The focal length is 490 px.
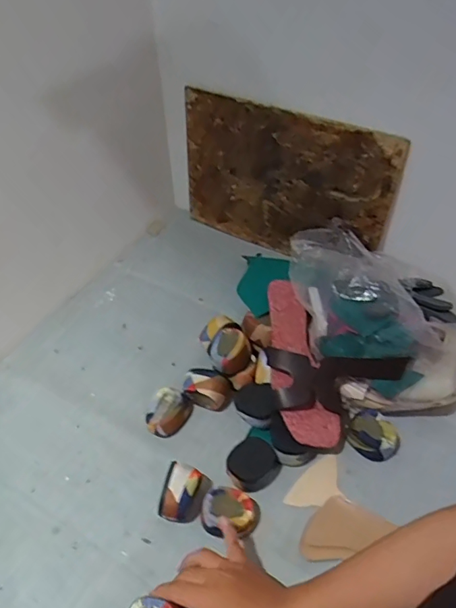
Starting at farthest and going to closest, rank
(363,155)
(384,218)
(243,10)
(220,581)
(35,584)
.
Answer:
(384,218) > (363,155) > (243,10) > (35,584) > (220,581)

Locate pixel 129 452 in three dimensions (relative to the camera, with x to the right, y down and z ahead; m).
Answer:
(-0.129, 0.194, 0.632)

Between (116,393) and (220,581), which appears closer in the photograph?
(220,581)

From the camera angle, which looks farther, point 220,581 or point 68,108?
point 68,108

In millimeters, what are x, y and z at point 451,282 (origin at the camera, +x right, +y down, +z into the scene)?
(393, -39, 854)

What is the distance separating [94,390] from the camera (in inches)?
27.52

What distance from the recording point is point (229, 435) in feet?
2.104

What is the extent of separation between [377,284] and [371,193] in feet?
0.673

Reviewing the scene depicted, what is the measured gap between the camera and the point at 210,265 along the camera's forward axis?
883mm

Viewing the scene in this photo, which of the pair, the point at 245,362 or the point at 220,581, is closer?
the point at 220,581

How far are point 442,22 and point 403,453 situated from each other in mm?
514

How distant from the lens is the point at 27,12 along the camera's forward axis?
2.462ft

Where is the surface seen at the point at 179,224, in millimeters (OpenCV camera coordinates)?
(-95, -153, 939)

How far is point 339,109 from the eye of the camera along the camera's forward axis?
2.053ft

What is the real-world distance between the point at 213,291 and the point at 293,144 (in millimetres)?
269

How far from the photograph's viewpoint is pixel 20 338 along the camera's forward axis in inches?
29.44

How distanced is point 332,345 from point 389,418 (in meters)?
0.129

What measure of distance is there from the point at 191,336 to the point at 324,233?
0.276 meters

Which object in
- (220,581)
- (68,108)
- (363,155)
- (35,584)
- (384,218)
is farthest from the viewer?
(68,108)

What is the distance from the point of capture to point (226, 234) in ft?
3.027

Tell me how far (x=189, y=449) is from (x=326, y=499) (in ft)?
0.594

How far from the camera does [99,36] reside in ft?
2.526

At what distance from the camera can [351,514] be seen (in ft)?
1.828
